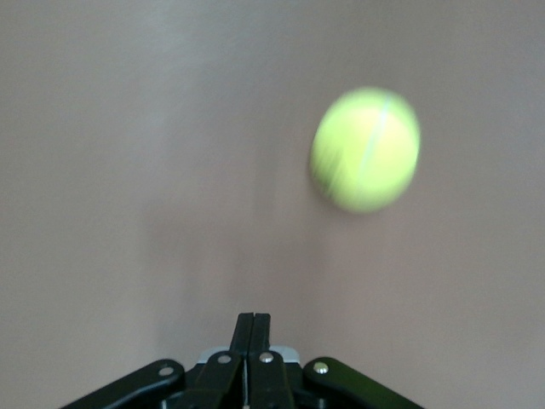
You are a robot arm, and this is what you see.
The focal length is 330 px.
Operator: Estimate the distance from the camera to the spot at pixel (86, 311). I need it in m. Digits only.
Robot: 0.230
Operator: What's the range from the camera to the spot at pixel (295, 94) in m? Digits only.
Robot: 0.245
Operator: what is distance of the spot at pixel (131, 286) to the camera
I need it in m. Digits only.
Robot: 0.235
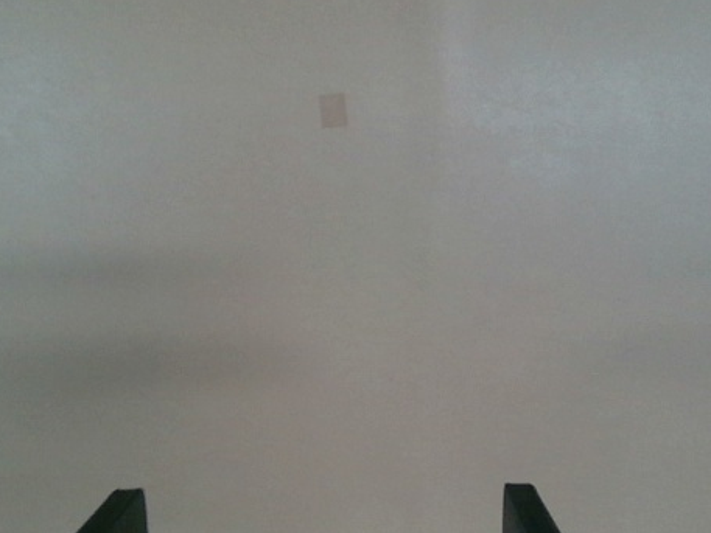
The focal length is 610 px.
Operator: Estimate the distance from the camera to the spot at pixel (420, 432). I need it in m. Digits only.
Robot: 0.605
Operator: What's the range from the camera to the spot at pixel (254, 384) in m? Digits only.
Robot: 0.594
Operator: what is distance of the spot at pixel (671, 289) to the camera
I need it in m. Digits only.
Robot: 0.587
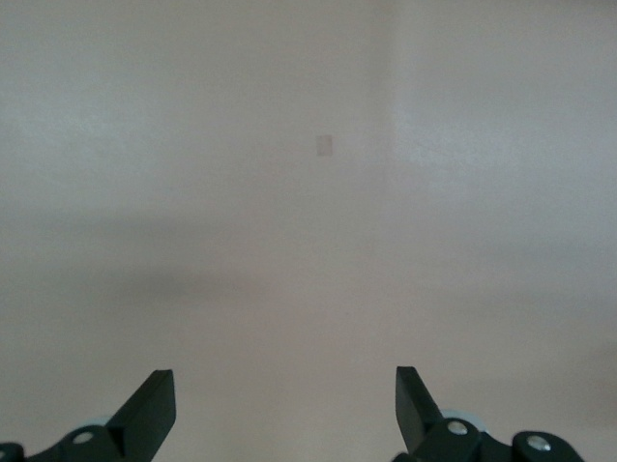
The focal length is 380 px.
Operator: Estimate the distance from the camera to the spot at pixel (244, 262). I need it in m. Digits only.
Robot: 0.580
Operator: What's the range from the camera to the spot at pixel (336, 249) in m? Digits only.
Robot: 0.580
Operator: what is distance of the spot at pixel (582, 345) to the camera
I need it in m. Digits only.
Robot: 0.609
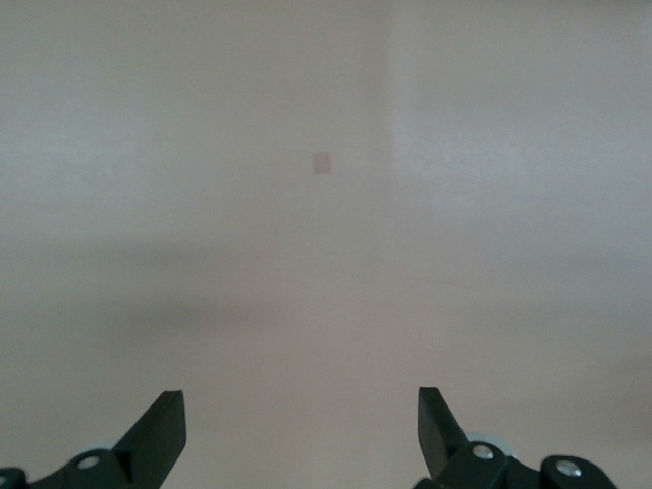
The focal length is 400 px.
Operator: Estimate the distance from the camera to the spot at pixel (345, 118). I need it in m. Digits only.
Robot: 0.553
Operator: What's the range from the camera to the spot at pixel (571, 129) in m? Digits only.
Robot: 0.566
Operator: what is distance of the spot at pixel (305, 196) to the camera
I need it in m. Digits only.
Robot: 0.566
